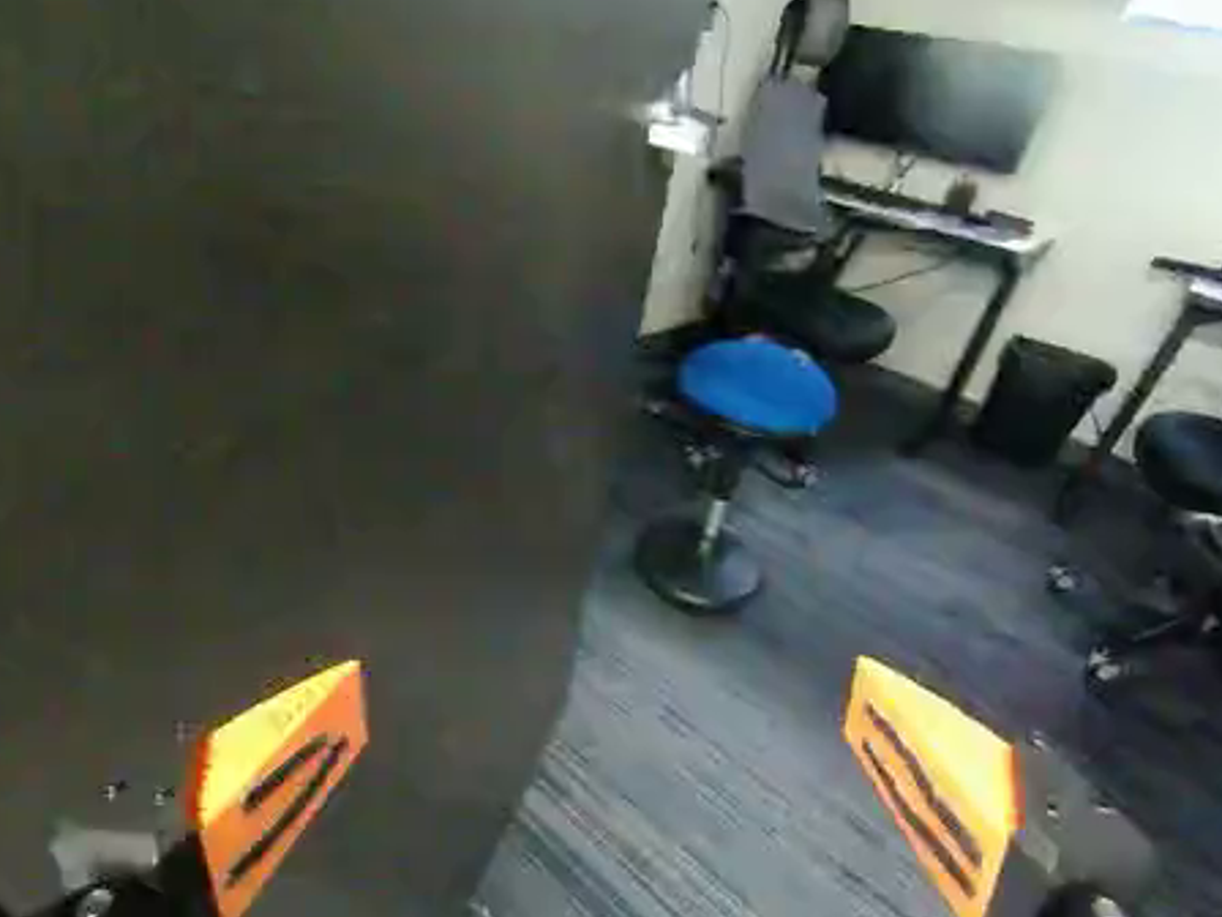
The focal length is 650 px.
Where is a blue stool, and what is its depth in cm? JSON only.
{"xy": [759, 394], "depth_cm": 126.2}
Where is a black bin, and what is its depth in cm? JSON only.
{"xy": [1043, 391], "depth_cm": 240.6}
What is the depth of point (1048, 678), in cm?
154.6
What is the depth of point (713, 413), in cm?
123.1
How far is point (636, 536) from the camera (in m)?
1.773
